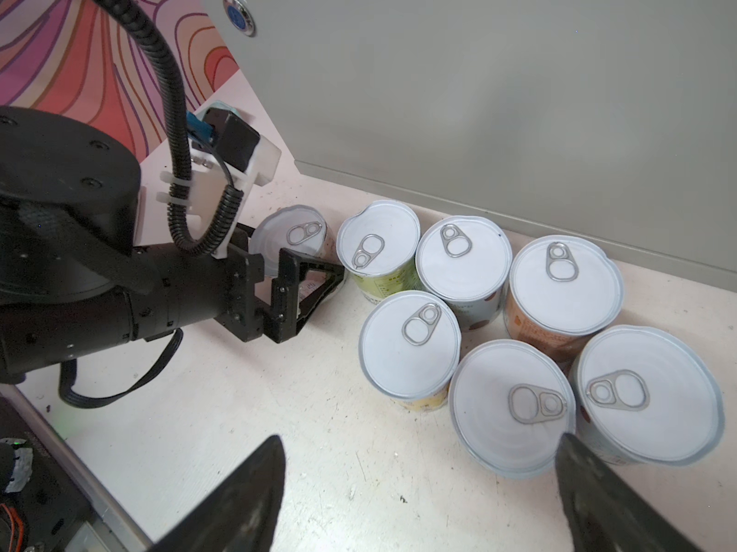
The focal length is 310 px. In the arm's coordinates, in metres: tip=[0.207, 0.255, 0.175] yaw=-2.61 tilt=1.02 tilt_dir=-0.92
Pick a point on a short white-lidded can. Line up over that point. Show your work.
Short white-lidded can: pixel (287, 231)
Where the gripper would land: (452, 465)
Error right in the image ≈ -0.138 m
Error up in the image ≈ 0.178 m
Image right, in the arm's axes = (cos(yaw), sin(yaw)) = (cos(-2.61), sin(-2.61)) = (-0.862, -0.507)
Image up, in the arm's axes = (-sin(yaw), cos(yaw)) = (0.507, -0.862)
Move = error right × image right + error up × image up = -0.138 × (-0.862, -0.507) + 0.178 × (0.507, -0.862) = (0.209, -0.083) m
Goal = tip + move = (0.207, 0.255) + (0.209, -0.083) = (0.416, 0.172) m
Distance to move = √(0.209² + (-0.083)²) = 0.225 m
Already lined up (within 0.02 m)? 0.225 ≥ 0.02, so no
